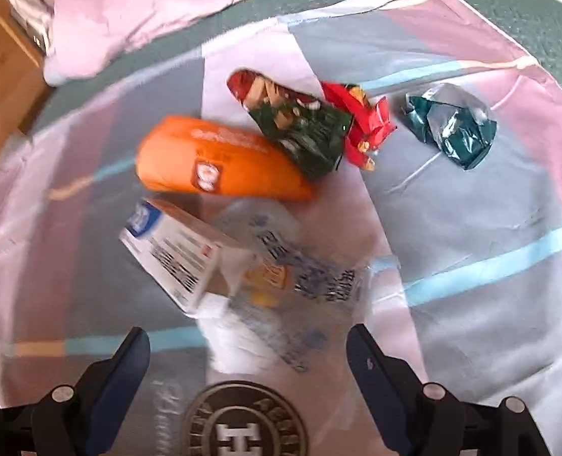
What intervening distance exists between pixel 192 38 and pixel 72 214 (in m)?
0.390

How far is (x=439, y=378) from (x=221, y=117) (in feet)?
0.983

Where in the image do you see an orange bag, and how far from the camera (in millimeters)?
[210,164], 214 millimeters

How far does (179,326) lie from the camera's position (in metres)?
0.201

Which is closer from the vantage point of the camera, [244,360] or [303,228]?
[244,360]

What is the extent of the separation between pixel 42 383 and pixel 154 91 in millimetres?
402

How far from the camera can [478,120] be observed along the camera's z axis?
0.562 feet

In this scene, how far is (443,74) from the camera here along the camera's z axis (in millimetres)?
259

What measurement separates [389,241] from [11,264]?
45.1 cm

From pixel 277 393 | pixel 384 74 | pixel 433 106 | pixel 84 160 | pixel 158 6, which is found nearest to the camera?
pixel 277 393

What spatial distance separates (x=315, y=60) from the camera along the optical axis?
1.048ft

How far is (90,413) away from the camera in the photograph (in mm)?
57

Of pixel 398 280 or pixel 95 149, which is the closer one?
pixel 398 280

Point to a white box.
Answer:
(174, 257)

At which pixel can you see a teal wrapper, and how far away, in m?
[451,126], 0.186 m

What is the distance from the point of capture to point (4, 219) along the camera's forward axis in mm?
373

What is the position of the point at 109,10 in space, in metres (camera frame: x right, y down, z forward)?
(-0.382, -0.525, 0.511)

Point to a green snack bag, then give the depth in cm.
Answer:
(305, 129), 21.0 cm

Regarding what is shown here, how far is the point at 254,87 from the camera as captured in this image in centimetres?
24.5

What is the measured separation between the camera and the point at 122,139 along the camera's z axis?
13.80 inches

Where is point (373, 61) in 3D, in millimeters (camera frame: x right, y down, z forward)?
(105, -183, 294)
